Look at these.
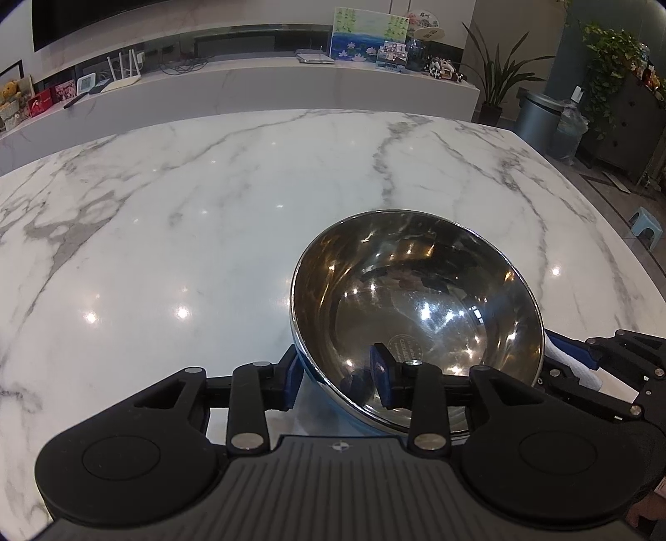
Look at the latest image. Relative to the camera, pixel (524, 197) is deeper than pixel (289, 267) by 13 centimetres.
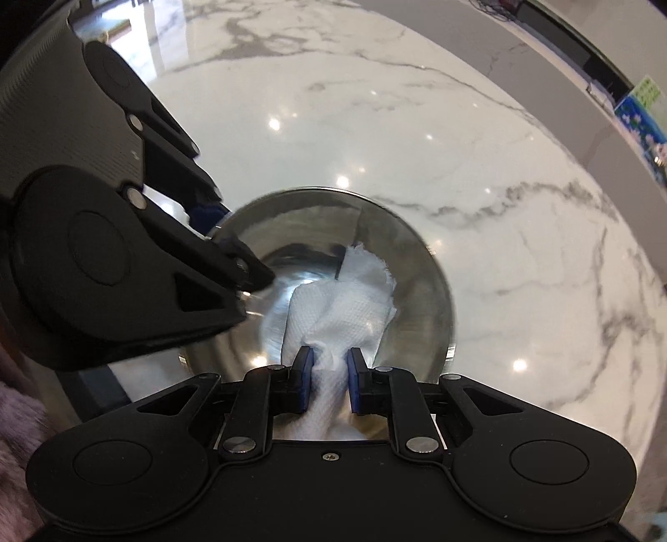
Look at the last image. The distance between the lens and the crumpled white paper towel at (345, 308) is 15 centimetres.
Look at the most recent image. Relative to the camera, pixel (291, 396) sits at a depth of 9 centimetres.
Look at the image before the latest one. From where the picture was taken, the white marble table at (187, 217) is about 26 centimetres away.
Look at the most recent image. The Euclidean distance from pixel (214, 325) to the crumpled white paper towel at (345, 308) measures 7 centimetres.
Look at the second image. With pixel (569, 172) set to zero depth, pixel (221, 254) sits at -21 centimetres.
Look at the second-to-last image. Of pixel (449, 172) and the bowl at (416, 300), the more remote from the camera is pixel (449, 172).
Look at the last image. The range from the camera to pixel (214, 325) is 8 centimetres.
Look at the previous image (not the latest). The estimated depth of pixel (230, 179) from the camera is 30 centimetres.
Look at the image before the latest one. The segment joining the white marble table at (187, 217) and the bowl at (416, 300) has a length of 21 centimetres.
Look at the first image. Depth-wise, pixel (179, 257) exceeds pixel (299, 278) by 9 centimetres.
